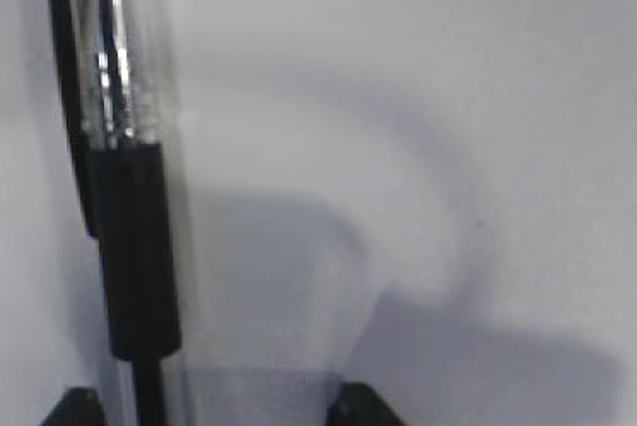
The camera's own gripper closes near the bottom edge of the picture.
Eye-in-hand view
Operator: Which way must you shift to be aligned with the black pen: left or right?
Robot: left
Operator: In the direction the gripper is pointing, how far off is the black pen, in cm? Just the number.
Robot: 1.1
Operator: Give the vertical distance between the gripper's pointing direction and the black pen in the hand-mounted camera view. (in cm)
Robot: up: 4.8
